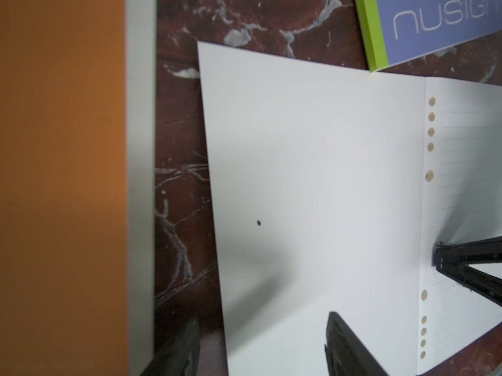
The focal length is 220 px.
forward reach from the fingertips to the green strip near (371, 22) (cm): 9
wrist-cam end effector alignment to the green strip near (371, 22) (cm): 6 to the right, 11 up
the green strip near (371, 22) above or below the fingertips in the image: above
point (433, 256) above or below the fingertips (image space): above
